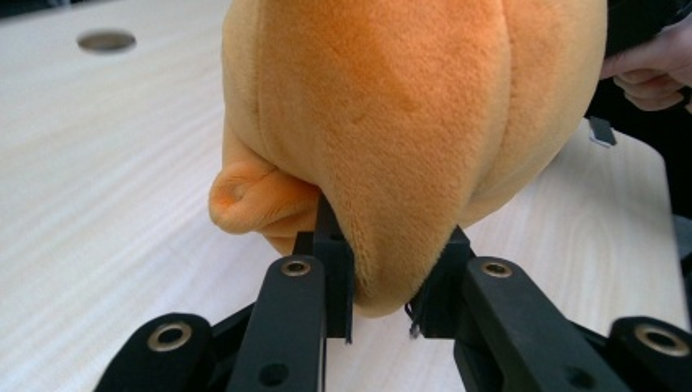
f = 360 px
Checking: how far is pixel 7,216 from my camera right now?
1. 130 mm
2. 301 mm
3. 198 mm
3
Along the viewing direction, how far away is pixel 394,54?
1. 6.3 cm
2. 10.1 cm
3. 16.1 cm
1
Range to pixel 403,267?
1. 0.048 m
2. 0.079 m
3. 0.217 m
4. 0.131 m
2
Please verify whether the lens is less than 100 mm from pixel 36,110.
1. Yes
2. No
2
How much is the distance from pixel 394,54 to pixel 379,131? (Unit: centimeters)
1.4 cm
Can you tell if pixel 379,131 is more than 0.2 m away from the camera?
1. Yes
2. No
2
